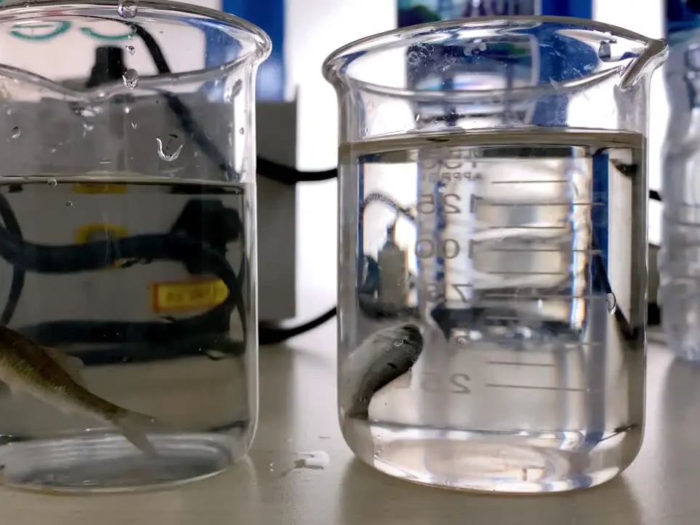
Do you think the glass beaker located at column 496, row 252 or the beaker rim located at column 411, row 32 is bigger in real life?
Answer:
the glass beaker
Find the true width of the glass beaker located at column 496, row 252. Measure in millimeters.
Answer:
63 mm
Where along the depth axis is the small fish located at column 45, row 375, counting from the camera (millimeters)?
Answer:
192 mm
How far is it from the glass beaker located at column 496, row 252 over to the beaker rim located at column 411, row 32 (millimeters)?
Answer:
49 mm
